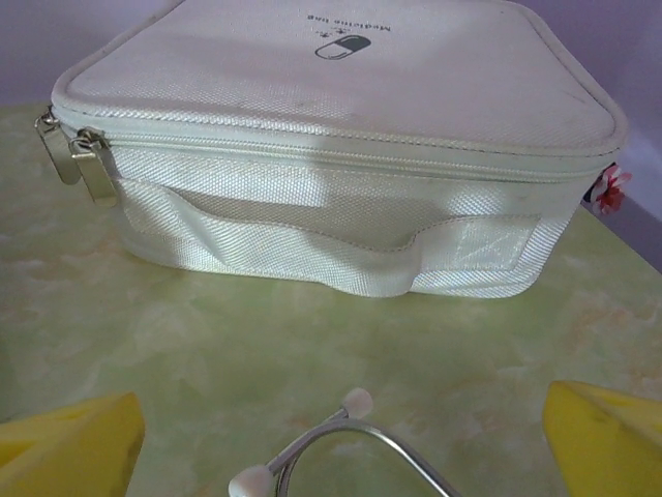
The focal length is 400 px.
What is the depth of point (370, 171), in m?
0.160
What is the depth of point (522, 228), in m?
0.175
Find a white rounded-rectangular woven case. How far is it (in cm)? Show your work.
Location: (341, 155)
Endpoints: (47, 149), (620, 149)
Span in the image = 620 − 47 = 573 px
Real span ≈ 23.9 cm
Depth = focal length × real span ÷ span in the image = 400 × 23.9 ÷ 573 = 16.7 cm
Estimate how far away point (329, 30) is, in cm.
23.7
